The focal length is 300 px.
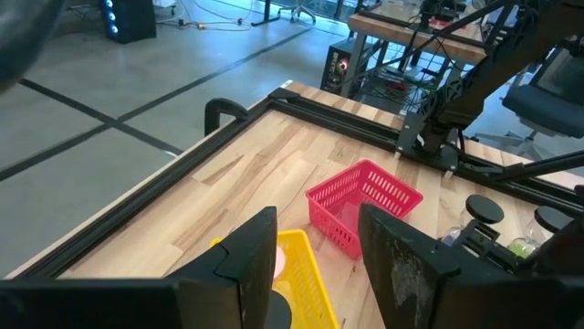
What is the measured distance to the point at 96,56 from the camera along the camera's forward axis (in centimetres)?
282.2

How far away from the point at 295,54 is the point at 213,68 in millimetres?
1112

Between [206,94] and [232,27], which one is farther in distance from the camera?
[232,27]

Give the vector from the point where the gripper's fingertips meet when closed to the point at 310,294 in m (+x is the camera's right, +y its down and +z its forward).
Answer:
(0.009, 0.122, 0.218)

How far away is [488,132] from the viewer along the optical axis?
2.451 m

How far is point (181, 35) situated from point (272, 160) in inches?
143.83

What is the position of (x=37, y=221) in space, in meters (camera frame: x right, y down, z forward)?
(-1.181, 0.248, 1.347)

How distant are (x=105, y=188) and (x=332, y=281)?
158.6cm

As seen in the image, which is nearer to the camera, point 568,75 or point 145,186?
point 145,186

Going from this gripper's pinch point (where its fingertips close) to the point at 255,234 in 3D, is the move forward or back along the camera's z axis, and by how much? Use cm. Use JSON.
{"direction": "back", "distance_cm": 3.0}

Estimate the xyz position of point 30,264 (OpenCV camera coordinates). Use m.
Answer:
(-0.287, 0.106, 0.319)

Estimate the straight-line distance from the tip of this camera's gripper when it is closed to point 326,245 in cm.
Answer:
32.6

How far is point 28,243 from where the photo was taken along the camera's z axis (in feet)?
4.131

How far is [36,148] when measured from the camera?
5.652ft

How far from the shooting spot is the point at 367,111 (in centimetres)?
76.1

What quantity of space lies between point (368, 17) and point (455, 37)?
508 mm

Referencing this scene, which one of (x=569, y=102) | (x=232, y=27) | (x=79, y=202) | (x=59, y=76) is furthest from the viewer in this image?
(x=232, y=27)

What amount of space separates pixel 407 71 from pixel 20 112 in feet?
10.817

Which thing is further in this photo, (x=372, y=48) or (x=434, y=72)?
(x=434, y=72)

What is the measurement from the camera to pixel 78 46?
2.927 metres

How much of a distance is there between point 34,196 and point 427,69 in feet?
10.796

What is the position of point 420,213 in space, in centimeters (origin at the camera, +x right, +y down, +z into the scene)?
(21.5, 7.8, 50.0)

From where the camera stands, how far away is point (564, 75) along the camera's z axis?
2.035 meters

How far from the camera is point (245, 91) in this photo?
104.66 inches

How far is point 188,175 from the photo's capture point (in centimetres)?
49.2

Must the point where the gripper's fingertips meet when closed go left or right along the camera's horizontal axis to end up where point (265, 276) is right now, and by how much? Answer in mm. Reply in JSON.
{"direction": "left", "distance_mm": 18}

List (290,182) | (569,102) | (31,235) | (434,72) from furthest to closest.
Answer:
1. (434,72)
2. (569,102)
3. (31,235)
4. (290,182)
